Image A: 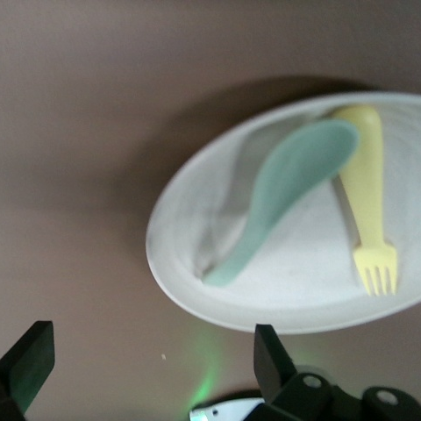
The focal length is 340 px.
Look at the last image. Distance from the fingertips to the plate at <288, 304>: 5.9 inches.
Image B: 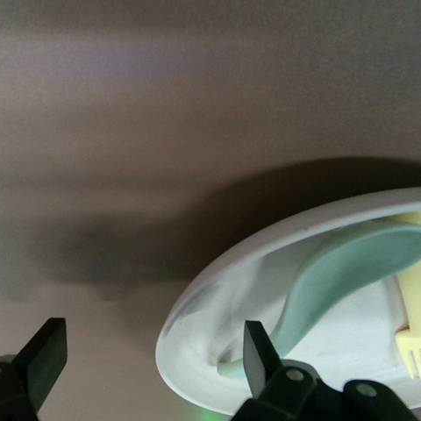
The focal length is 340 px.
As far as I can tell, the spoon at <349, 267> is 5.3 inches from the camera.
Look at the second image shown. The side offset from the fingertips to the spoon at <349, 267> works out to 3.1 inches right.
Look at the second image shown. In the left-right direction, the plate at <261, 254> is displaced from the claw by 1.5 inches right.
